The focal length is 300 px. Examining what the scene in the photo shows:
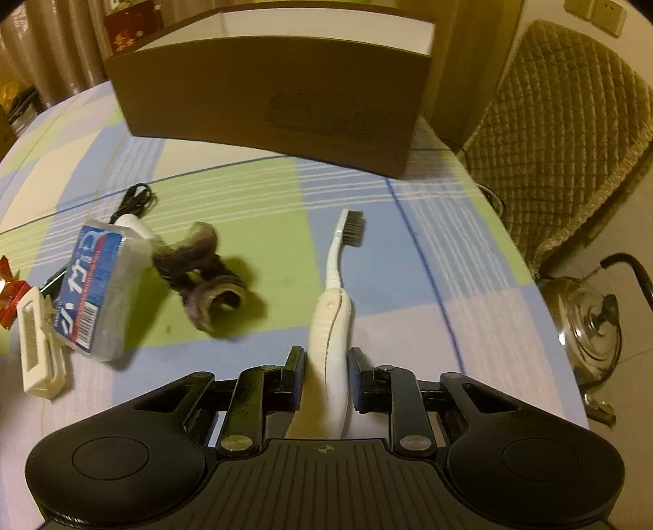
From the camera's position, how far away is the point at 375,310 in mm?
190

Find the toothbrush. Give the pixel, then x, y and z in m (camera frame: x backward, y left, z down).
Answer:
[333, 309], at (-0.175, -0.004, 0.015)

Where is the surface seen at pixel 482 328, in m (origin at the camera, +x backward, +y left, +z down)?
(-0.183, -0.104, 0.030)

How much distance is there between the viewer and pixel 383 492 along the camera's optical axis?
0.144ft

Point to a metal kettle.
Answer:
(591, 326)

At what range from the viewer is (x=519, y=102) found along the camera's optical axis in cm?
52.5

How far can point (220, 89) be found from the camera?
8.61 inches

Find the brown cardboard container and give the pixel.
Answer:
(277, 102)

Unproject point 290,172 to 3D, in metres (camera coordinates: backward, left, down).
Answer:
(-0.259, 0.032, -0.098)

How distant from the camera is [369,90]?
0.188 metres

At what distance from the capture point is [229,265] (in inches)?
8.11

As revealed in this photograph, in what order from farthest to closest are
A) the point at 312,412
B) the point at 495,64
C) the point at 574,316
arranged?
the point at 495,64 > the point at 574,316 > the point at 312,412

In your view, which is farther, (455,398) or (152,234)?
(152,234)

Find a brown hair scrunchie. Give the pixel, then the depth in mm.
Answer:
(203, 273), 166 mm

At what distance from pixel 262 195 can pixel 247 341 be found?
0.127 m

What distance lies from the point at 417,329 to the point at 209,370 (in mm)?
130

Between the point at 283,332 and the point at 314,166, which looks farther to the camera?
the point at 314,166

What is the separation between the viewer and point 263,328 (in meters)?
0.183

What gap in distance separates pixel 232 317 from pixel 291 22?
43.1 centimetres

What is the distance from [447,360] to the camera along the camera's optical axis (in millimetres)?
173

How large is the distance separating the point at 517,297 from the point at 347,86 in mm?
200

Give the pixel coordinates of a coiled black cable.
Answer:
[136, 200]

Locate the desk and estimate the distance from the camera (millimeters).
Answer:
(429, 261), 211 millimeters
